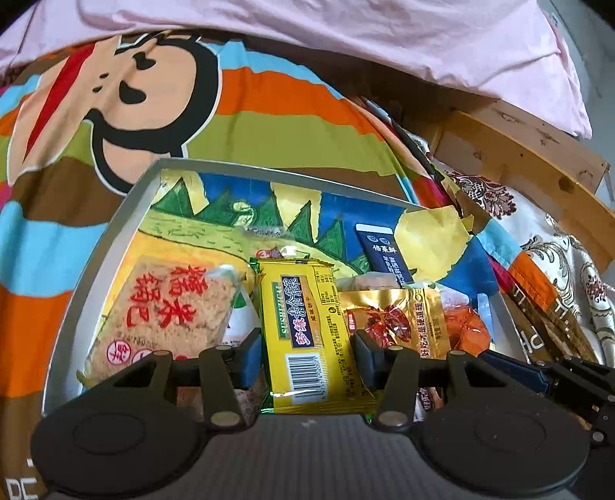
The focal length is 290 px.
Looking at this photo, what's the depth of the pink quilt seen at <345, 34>?
Options: 16 centimetres | 36 centimetres
36 centimetres
Looking at this photo, what's the depth of the yellow biscuit packet seen at <308, 331>?
Options: 7 centimetres | 15 centimetres
15 centimetres
Looking at this photo, what's the depth of the striped monkey-print sheet seen at <269, 100>?
Options: 20 centimetres | 32 centimetres
32 centimetres
Looking at this photo, what's the depth of the gold snack pouch seen at <399, 319>?
Options: 4 centimetres | 9 centimetres | 18 centimetres | 36 centimetres
18 centimetres
Looking at this photo, what's the depth of the shallow grey tray seen at <114, 226>?
Options: 48 centimetres | 77 centimetres | 30 centimetres | 19 centimetres
19 centimetres
Looking at this photo, what's the depth of point <286, 378>?
Options: 58 centimetres | 13 centimetres | 27 centimetres | 125 centimetres
13 centimetres
